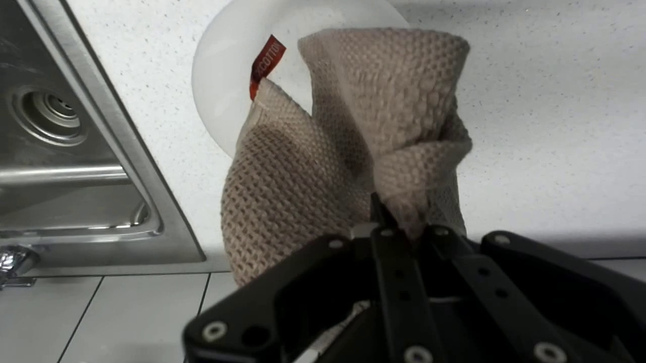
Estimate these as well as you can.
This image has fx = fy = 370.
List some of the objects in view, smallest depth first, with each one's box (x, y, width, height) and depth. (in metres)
- chrome faucet: [0, 246, 40, 44], 0.644 m
- stainless steel sink: [0, 0, 203, 267], 0.650 m

